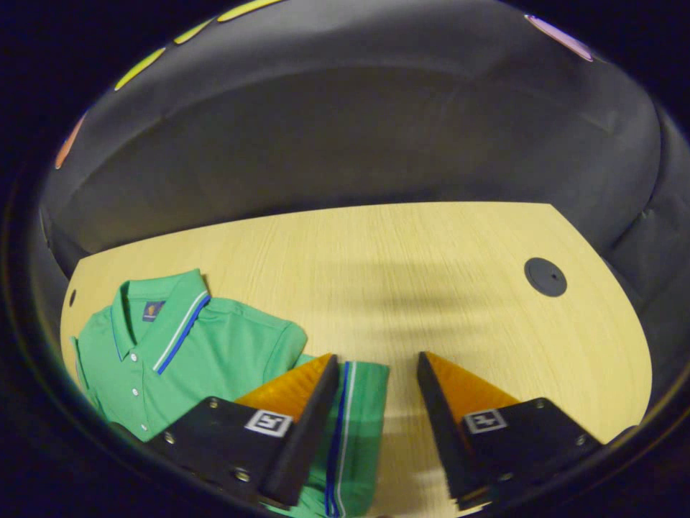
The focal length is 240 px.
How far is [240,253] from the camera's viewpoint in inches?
9.67

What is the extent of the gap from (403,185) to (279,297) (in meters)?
0.197

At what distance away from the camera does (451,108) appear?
17.0 centimetres

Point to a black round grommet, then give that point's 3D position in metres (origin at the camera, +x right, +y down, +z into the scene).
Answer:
(545, 276), at (0.196, 0.018, 0.163)

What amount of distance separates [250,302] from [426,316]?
15.2cm

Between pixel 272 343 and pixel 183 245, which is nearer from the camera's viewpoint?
pixel 272 343

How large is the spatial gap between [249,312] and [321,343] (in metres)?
0.073

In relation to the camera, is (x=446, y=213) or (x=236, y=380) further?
(x=446, y=213)

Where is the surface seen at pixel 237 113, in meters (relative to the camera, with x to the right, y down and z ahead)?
(-0.118, -0.169, 0.173)

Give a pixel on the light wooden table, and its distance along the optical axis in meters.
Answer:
(415, 288), 0.183 meters

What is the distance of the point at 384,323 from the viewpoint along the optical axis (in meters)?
0.165

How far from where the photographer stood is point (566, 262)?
169 mm

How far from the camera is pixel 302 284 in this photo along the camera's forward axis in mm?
202

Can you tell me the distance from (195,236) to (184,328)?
6.60 inches

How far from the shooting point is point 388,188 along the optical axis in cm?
26.3

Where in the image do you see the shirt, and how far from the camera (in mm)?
[199, 352], 157 mm

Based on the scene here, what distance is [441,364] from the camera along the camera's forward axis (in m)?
0.111

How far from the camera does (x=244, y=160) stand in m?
0.221

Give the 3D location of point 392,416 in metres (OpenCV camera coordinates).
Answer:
(0.027, 0.115, 0.113)
